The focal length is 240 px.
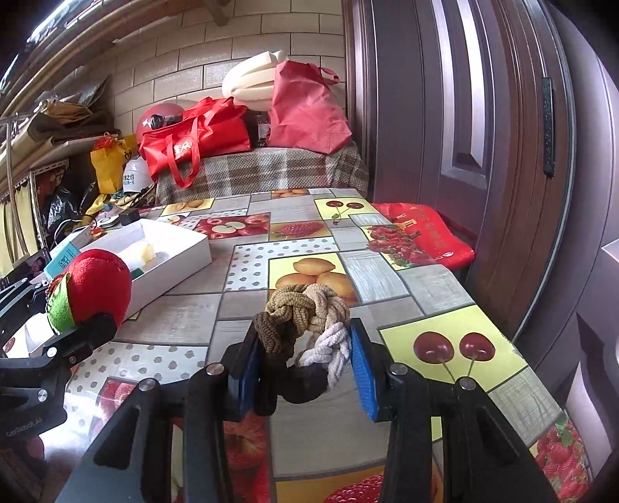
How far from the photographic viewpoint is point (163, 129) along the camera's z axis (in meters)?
0.63

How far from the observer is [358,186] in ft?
2.40

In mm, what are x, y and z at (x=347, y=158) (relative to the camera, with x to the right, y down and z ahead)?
(126, -317, 676)

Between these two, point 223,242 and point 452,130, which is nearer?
point 223,242

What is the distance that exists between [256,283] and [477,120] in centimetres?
62.9

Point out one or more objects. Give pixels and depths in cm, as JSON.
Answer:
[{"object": "white box", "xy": [182, 259], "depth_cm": 28.2}, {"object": "red bag", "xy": [424, 236], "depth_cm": 60.6}, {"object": "fruit-print cloth", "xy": [310, 240], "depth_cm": 38.0}, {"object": "plaid-covered bench", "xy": [263, 170], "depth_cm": 71.5}, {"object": "dark door", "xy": [445, 115], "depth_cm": 52.1}]

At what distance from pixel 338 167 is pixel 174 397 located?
720mm

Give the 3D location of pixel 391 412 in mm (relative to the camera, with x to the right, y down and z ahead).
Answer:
(27, 48, 62)

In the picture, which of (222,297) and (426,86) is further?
(426,86)

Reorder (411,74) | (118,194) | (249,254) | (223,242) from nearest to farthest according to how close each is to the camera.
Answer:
(249,254) < (223,242) < (411,74) < (118,194)

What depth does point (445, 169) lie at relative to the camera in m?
0.59

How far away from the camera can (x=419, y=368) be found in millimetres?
166

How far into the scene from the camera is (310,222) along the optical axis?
45.0cm

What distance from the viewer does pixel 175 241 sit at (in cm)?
35.0

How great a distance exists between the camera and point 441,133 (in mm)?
564

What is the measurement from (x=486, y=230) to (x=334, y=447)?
554mm

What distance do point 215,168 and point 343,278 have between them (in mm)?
630

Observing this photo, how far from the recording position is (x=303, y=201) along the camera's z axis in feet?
1.82
